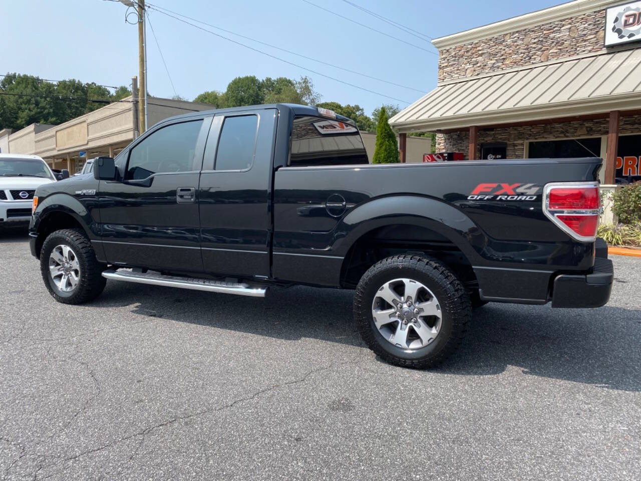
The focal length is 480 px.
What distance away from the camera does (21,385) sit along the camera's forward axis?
3297mm

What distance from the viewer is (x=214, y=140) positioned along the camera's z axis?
4.36 meters

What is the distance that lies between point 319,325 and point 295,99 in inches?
2249

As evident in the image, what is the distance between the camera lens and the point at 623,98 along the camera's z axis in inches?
424

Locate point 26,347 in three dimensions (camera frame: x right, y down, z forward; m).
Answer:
(-2.47, 0.90, 4.01)

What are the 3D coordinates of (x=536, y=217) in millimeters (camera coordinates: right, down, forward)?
(1384, -146, 3057)

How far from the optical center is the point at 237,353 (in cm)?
385

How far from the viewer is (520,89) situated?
543 inches

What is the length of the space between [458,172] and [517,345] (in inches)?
66.3

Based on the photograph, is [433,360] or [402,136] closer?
[433,360]

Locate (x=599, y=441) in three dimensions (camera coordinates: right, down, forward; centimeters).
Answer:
(150, 108, 257)

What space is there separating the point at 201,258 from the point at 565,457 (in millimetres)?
3158

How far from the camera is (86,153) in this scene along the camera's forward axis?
41.3 meters

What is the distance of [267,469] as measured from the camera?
7.77 ft

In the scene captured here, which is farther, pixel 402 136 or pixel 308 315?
pixel 402 136

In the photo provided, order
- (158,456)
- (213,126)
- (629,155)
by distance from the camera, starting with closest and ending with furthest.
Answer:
(158,456), (213,126), (629,155)

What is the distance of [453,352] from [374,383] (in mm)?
612

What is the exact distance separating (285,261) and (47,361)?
6.56 ft

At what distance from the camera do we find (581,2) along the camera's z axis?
13617 mm

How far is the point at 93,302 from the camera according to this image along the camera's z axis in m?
5.34

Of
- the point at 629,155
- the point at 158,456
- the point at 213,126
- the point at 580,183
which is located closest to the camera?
the point at 158,456

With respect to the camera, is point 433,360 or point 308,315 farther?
point 308,315

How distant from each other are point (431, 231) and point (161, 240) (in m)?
2.52
